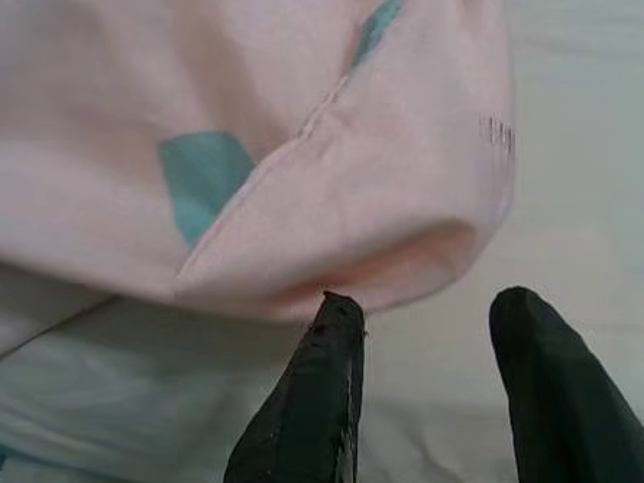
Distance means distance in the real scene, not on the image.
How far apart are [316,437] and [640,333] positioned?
0.207m

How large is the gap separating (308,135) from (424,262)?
0.039 metres

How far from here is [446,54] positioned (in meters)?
0.147

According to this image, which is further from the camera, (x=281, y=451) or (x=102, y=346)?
(x=102, y=346)

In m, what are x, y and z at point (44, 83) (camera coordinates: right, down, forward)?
(-0.078, -0.044, 0.177)

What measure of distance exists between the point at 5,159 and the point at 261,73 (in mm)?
81

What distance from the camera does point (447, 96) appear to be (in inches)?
5.59

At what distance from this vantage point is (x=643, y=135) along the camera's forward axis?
0.280 m

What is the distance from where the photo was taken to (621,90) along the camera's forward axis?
0.297m

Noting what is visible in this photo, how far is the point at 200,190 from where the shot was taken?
0.572 feet

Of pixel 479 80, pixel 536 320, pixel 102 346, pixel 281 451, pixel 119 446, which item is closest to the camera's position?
pixel 281 451

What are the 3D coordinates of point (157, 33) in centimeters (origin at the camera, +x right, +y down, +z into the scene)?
(-4.4, -5.6, 16.9)

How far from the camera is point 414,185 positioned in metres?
0.133

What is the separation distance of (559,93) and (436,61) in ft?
0.603

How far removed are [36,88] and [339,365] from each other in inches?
5.53

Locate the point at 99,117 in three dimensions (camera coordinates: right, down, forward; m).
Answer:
(-0.063, -0.035, 0.176)

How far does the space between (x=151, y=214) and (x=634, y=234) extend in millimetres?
200

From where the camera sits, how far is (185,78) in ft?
0.558

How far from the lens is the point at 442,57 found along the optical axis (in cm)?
14.6

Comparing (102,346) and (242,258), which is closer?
(242,258)

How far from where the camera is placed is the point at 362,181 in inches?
5.27

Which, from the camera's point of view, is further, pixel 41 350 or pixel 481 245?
pixel 41 350

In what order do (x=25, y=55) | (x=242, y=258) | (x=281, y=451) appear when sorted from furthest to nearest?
(x=25, y=55), (x=242, y=258), (x=281, y=451)
